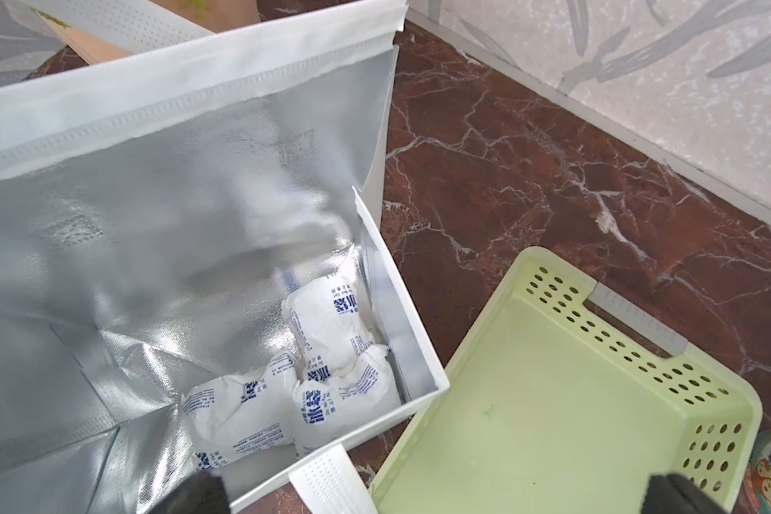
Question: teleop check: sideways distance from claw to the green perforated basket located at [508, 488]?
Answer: I'd say 2.4in right.

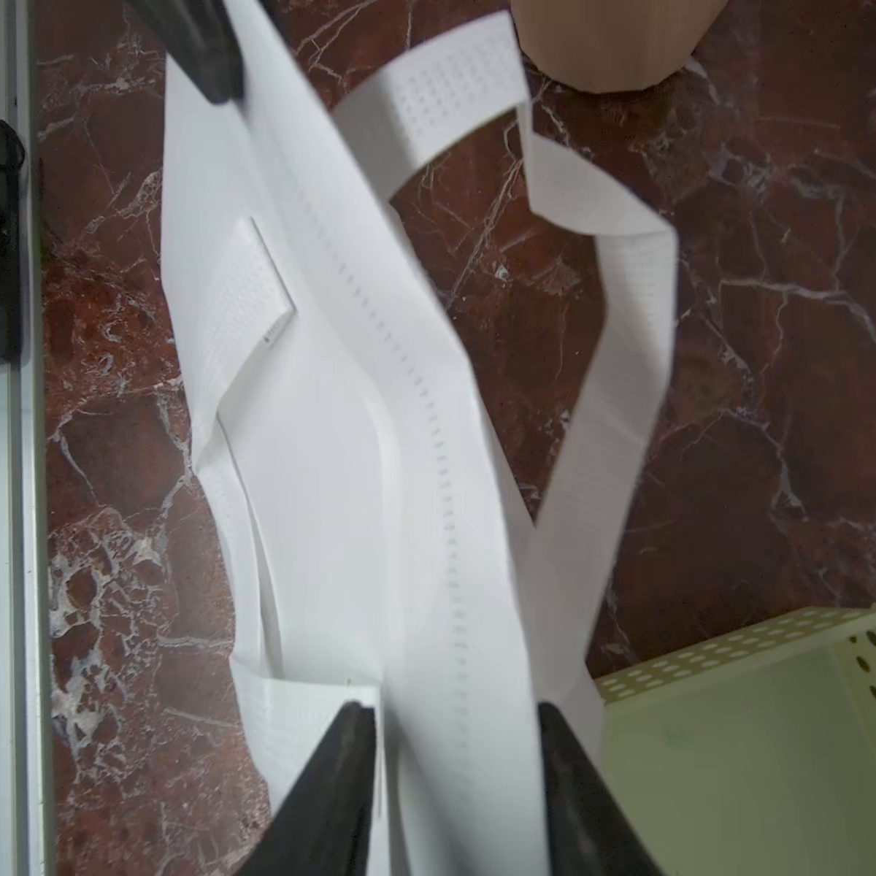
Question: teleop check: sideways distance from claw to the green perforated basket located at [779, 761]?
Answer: I'd say 7.4in right.

